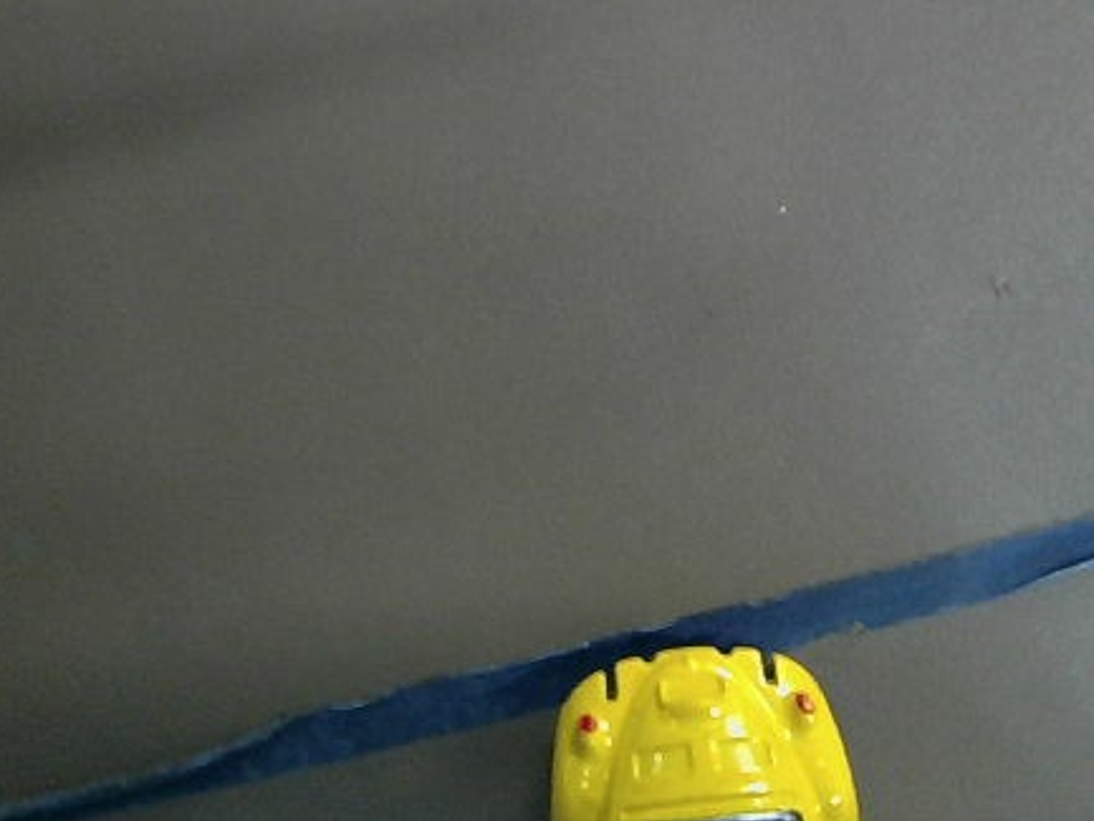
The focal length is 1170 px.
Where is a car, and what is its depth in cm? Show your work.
Pixel: (703, 802)
Edge pixels: (552, 805), (857, 805)
Size in the image = 857 - 552 = 305 px
Real size ≈ 4.5 cm
Distance from the camera = focal length × real size / size in the image = 1170 × 4.5 / 305 = 17.3 cm
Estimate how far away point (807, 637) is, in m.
0.19
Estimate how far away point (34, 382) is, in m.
0.18
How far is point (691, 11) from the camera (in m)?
0.18
